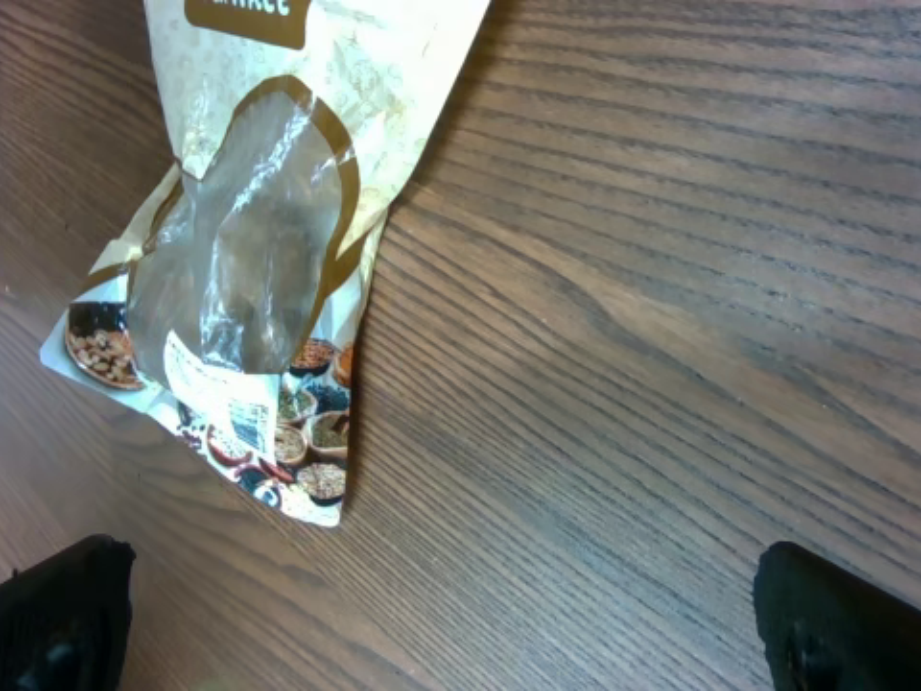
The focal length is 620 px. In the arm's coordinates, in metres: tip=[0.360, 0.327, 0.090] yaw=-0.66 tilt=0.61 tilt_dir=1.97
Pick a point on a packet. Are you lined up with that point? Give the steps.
Packet: at (206, 329)
Where the gripper would land if lowered straight down: (636, 424)
Error right in the image ≈ -0.126 m
Error up in the image ≈ 0.022 m
Image right, in the arm's axes = (cos(yaw), sin(yaw)) = (cos(-0.66), sin(-0.66)) = (0.790, -0.613)
Image up, in the arm's axes = (-sin(yaw), cos(yaw)) = (0.613, 0.790)
Move = error right × image right + error up × image up = -0.126 × (0.790, -0.613) + 0.022 × (0.613, 0.790) = (-0.086, 0.095) m
Target = tip + move = (0.360, 0.327) + (-0.086, 0.095) = (0.274, 0.422) m
Length of the move = √((-0.086)² + 0.095²) = 0.128 m
Lined up (within 0.02 m)? 0.128 ≥ 0.02, so no
